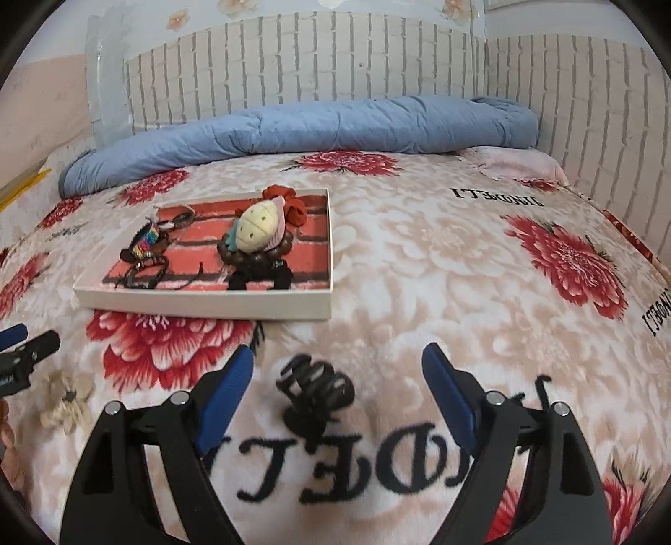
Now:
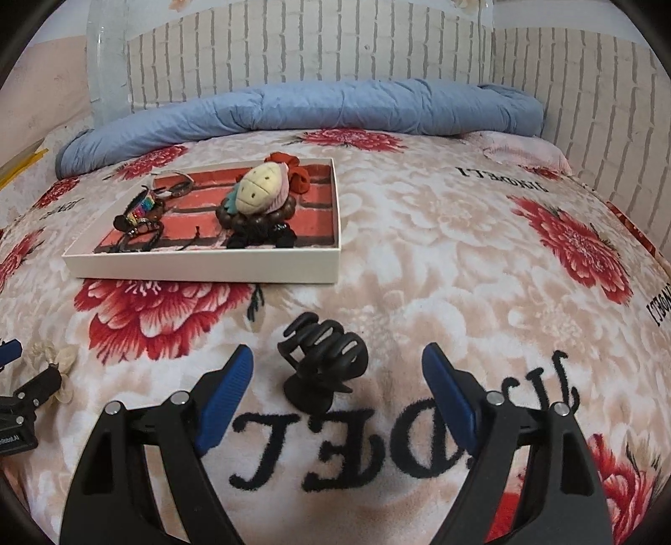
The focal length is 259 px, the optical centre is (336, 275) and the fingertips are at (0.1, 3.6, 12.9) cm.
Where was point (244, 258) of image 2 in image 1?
[244, 299]
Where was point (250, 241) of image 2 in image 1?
[251, 278]
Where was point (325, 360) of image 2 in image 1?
[318, 394]
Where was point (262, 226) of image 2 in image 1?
[261, 263]
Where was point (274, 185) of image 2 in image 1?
[270, 225]
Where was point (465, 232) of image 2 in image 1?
[456, 260]
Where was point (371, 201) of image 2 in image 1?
[365, 232]
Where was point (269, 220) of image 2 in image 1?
[267, 257]
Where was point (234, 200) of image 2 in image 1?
[234, 238]
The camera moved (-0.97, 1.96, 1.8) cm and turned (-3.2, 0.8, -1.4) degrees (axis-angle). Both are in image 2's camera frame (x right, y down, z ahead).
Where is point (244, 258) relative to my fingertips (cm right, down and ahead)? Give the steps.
Same point in image 1: (244, 299)
Lens distortion: too large to triangulate
Estimated depth ≈ 18.8 cm
Right of the camera ≈ -7.0 cm
Down from the camera ≈ -1.2 cm
From the fingertips = (right, down, depth) - fingertips = (-7.0, -1.2, 18.8) - (0.1, 3.6, 12.9) = (-7.1, -4.8, 5.9) cm
Would closing now pinch that exact spot? no
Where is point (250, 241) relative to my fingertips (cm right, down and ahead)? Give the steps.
Same point in image 1: (251, 278)
Lens distortion: too large to triangulate
Estimated depth ≈ 24.5 cm
Right of the camera ≈ -8.5 cm
Down from the camera ≈ -3.3 cm
From the fingertips = (right, down, depth) - fingertips = (-8.5, -3.3, 24.5) - (0.1, 3.6, 12.9) = (-8.6, -6.9, 11.6) cm
Would closing now pinch that exact spot? no
